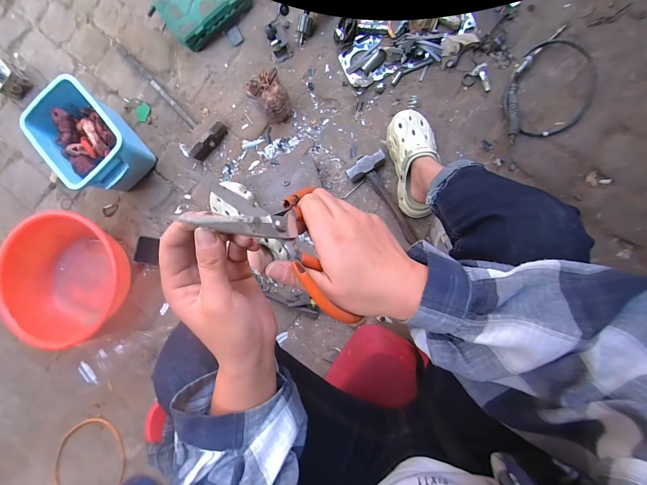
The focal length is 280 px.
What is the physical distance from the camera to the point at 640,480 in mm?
169

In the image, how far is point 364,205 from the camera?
744 mm

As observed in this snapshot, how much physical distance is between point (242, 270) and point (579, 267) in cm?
29.7

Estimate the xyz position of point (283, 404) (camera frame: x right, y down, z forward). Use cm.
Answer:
(-3.9, 15.8, 27.4)

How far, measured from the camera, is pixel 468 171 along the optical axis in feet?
1.446

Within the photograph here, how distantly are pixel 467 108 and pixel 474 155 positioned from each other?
0.114 m

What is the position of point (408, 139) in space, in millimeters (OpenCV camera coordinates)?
(199, -240, 657)

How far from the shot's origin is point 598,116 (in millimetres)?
606

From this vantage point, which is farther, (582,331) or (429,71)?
(429,71)

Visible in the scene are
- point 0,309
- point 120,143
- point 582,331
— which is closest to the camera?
point 582,331

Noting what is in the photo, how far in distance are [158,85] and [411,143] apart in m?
0.729

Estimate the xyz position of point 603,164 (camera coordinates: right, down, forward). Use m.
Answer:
(0.587, -0.164, 0.591)

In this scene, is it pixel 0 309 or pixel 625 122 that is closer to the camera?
pixel 625 122

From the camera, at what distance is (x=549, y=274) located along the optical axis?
0.238 metres

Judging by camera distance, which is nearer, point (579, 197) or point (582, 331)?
point (582, 331)

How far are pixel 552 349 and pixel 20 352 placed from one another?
1.341 meters

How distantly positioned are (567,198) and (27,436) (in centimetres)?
165.0

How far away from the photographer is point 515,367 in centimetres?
21.7

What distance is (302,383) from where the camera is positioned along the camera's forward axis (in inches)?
16.07

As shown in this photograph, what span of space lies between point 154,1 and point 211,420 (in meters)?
1.032

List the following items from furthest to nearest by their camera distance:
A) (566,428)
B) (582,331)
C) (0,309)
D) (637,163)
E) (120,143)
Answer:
(0,309) → (120,143) → (637,163) → (566,428) → (582,331)

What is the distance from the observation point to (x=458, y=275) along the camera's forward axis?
24.3cm

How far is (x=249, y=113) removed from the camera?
78.4cm
